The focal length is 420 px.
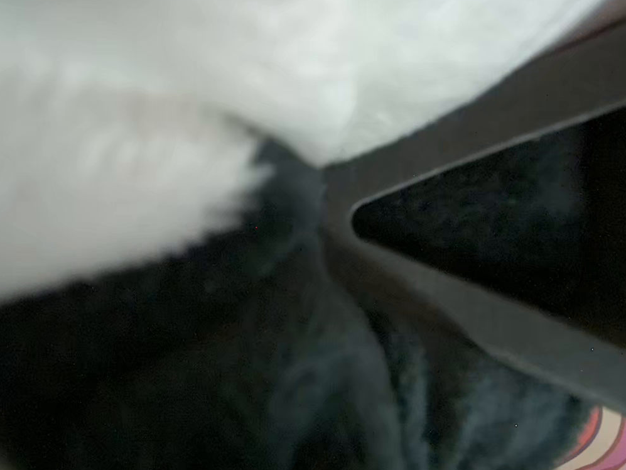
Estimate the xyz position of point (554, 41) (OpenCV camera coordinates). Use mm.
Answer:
(35, -27, 69)

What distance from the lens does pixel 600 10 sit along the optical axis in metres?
0.068

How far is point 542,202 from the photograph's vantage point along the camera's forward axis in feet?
0.279

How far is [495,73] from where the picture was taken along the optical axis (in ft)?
0.224

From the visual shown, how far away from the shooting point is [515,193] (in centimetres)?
8.5

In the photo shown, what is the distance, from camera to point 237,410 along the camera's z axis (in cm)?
6.0

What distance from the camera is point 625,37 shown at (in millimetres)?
67

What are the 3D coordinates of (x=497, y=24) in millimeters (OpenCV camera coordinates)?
(24, -27, 61)

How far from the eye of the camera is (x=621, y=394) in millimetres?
80

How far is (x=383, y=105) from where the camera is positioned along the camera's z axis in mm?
65

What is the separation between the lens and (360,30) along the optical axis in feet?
0.169
